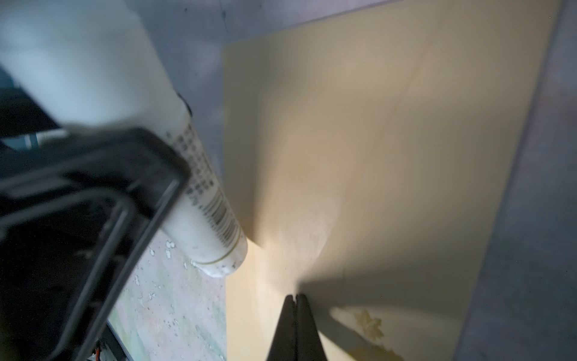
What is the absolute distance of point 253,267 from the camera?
0.113 metres

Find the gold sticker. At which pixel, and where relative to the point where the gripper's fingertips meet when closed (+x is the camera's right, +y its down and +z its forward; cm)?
(370, 325), offset (3.1, 0.0, -1.4)

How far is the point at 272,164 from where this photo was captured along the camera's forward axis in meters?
0.093

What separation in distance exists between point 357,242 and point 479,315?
40 millimetres

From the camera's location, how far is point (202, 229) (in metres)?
0.071

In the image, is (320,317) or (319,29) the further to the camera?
(320,317)

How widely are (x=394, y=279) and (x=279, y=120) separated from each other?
0.240ft

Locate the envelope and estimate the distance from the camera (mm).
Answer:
(390, 156), 67 mm

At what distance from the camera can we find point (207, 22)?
4.02 inches

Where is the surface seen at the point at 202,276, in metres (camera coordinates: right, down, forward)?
(-0.065, 0.058, 0.145)

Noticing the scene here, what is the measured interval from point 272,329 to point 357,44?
0.130m

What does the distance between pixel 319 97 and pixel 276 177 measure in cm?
3.7

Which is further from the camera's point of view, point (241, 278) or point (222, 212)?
point (241, 278)

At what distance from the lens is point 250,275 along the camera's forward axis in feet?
0.378

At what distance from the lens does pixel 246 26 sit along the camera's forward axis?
9.0 cm

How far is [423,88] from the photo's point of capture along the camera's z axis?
60 millimetres

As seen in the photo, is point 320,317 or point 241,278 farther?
point 241,278

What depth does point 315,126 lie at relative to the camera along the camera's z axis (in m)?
0.079

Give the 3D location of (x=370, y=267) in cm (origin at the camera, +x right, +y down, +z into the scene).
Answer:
(2.9, 2.8, 7.7)
